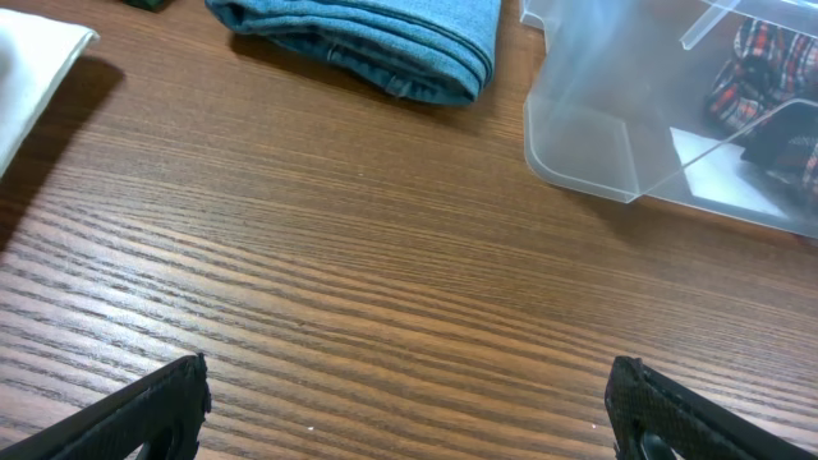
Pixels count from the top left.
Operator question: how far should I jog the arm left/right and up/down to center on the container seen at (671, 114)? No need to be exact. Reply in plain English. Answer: In the plane perpendicular to the gripper's axis, the tool must move to align with the container seen at (671, 114) by 5in to the right and 1in up.
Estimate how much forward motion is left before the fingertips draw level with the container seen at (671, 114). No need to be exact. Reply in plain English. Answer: Along the tool axis, the container seen at (671, 114) sits beyond the tool tip by 5in.
